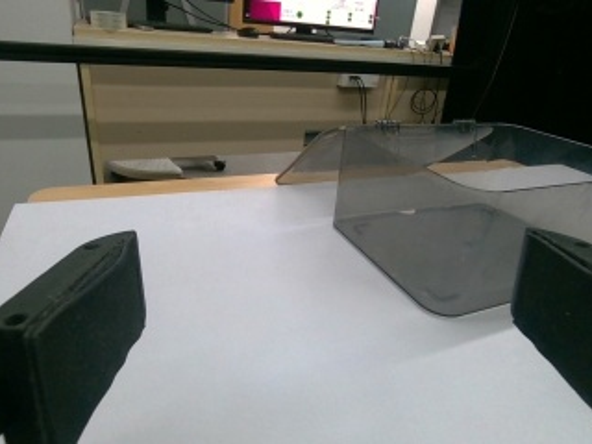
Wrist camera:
**Question:** Guess how far the spot at (511,391) is from the lens. (Unit: centimeters) No need to be exact.
**Answer:** 23 cm from the camera.

**Question:** What is the direct line distance between the spot at (36,176) and the spot at (219,87) in centimeters? No need to be exact.
**Answer:** Somewhere around 66 cm.

**Question:** depth of the spot at (91,313)
(Unit: centimeters) No need to be exact.
**Answer:** I'd say 7 cm.

